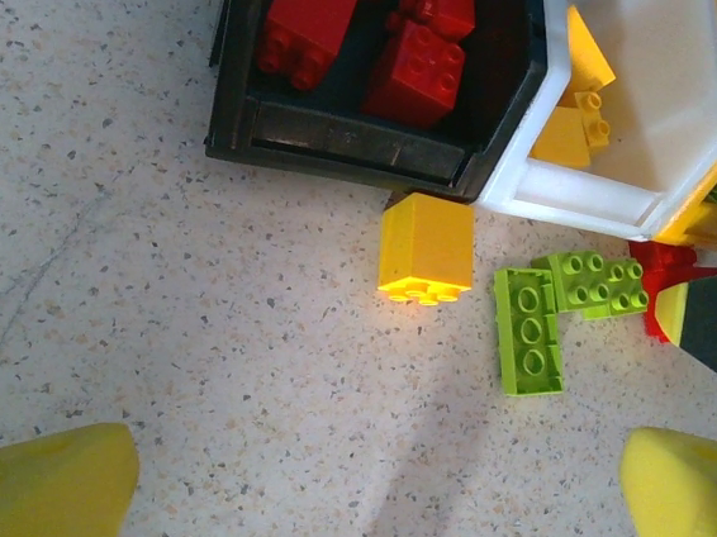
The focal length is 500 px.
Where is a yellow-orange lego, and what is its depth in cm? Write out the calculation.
Position in the image: (427, 232)
Opposite edges: (424, 304), (429, 197)
Size in the image = sqrt((429 - 424)^2 + (304 - 197)^2) = 107 px
True size: about 4.9 cm
Depth = focal length * true size / size in the image = 500 * 4.9 / 107 = 22.9 cm
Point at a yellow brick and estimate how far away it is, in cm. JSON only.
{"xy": [560, 145], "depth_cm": 25.2}
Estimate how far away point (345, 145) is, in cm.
19.5
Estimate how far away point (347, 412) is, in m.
0.215
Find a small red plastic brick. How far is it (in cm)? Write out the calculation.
Position in the image: (312, 8)
Opposite edges: (269, 10), (343, 40)
Size in the image = sqrt((343 - 269)^2 + (40 - 10)^2) = 80 px
True size: about 3.2 cm
Depth = focal length * true size / size in the image = 500 * 3.2 / 80 = 20.0 cm
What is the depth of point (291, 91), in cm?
22.8
